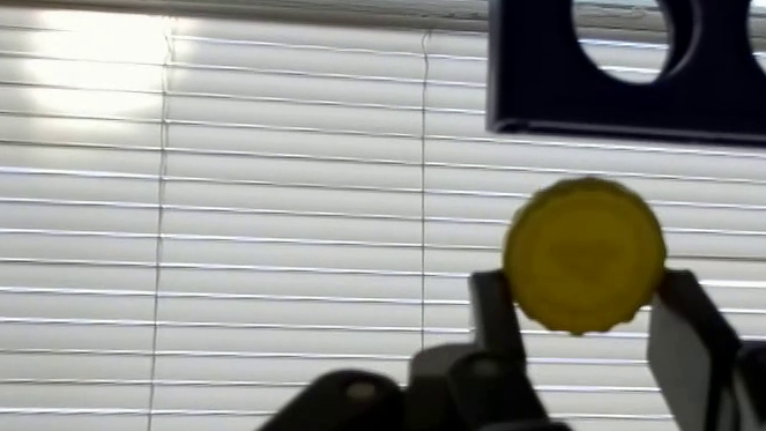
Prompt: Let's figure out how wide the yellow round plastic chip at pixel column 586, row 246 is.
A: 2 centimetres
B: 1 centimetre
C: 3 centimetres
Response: C: 3 centimetres

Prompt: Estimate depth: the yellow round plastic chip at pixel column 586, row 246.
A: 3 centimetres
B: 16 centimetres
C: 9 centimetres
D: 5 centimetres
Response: B: 16 centimetres

